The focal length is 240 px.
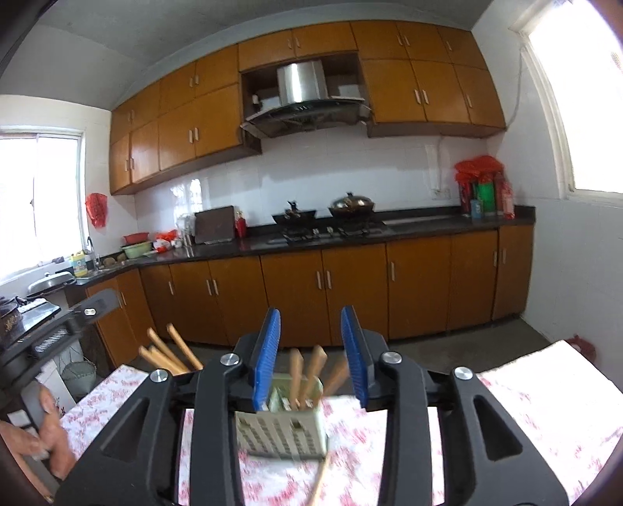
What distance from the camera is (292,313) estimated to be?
1495 millimetres

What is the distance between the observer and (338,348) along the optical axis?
1.540 meters

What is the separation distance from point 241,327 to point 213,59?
2.147m

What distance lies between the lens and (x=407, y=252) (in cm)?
132.0

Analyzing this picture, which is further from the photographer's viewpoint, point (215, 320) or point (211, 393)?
point (215, 320)

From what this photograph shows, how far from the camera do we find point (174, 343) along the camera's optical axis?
173.2 cm

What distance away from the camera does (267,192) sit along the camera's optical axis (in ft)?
6.349

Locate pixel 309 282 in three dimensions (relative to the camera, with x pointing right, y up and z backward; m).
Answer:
(-0.008, -0.179, -1.436)

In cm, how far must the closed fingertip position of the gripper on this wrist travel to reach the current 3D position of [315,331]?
145.4

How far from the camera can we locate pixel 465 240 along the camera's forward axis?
1249 mm

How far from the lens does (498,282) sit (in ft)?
4.123

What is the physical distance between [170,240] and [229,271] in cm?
102.8

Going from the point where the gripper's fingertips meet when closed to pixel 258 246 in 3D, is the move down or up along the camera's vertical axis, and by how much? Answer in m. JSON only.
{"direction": "up", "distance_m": 0.074}

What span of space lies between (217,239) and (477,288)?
80.94 inches

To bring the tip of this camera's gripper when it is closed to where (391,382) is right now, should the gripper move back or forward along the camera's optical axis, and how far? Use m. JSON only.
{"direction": "back", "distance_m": 0.061}

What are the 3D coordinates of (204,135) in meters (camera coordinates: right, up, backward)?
(-0.806, 0.884, -1.533)

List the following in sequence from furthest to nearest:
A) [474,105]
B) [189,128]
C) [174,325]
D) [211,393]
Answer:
[174,325]
[189,128]
[474,105]
[211,393]

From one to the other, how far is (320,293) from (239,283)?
1.718 feet

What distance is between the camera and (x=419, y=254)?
1.312m

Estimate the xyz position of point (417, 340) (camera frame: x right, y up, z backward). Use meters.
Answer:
(0.726, -0.600, -1.449)

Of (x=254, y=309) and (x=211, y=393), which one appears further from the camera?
(x=254, y=309)

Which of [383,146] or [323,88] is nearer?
[323,88]

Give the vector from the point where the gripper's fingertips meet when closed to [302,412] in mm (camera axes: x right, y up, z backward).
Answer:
(-11, -144, -99)

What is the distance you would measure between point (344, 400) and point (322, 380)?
0.979m

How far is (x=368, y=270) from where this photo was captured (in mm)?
1375

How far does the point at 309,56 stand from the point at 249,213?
1382 mm

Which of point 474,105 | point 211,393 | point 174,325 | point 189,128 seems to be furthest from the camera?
point 174,325
